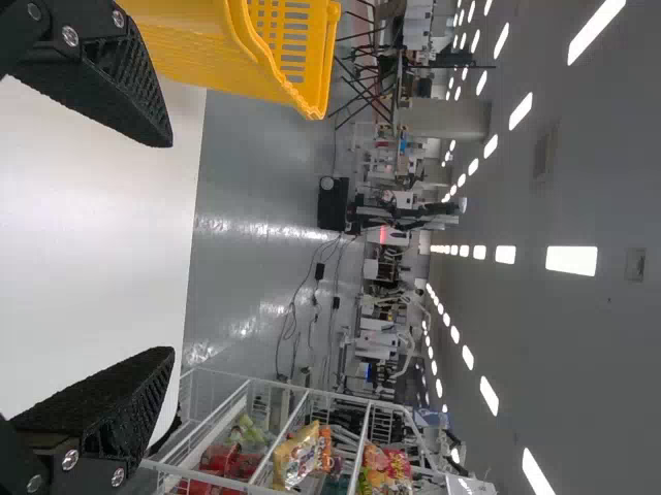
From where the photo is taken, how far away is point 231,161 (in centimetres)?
235.4

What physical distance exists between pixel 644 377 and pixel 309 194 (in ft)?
10.241

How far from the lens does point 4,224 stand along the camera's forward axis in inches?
12.70

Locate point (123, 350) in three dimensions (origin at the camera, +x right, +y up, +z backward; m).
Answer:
(-0.253, -0.126, -0.483)

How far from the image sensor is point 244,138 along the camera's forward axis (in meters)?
2.495

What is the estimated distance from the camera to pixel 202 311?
216.7 cm

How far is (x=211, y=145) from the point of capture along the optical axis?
2102mm

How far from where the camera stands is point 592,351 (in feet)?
11.643

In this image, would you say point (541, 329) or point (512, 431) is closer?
point (541, 329)

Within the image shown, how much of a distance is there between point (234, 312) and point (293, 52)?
2.292 m

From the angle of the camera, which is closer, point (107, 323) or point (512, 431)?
point (107, 323)

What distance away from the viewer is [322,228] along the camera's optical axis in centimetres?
468.5

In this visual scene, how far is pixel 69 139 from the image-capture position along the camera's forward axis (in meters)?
0.370

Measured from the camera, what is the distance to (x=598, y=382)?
3409mm

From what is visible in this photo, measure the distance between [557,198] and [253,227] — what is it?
11.997 feet

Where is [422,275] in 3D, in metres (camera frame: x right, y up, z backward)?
(2.238, -0.788, -10.406)

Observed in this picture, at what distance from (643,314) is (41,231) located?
140.75 inches

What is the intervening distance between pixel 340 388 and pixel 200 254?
6.266 meters

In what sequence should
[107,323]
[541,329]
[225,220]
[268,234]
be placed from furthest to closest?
[541,329], [268,234], [225,220], [107,323]

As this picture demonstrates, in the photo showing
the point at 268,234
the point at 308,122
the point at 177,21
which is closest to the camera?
the point at 177,21

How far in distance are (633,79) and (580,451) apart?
10.651ft

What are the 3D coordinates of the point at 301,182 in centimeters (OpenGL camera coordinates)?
(-31.8, 59.1, -380.3)

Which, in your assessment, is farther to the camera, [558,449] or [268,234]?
[558,449]
